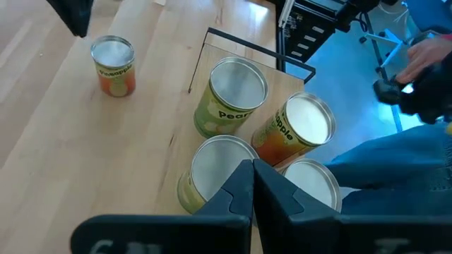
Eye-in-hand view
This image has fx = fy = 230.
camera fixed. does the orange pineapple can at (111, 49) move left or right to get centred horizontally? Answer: Right.
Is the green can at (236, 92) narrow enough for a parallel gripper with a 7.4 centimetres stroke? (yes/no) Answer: Yes.
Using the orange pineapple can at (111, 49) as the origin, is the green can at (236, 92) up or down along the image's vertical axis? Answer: Down.
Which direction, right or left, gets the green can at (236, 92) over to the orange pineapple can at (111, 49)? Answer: Left.
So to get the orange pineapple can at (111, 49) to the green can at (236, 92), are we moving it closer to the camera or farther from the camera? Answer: Closer.
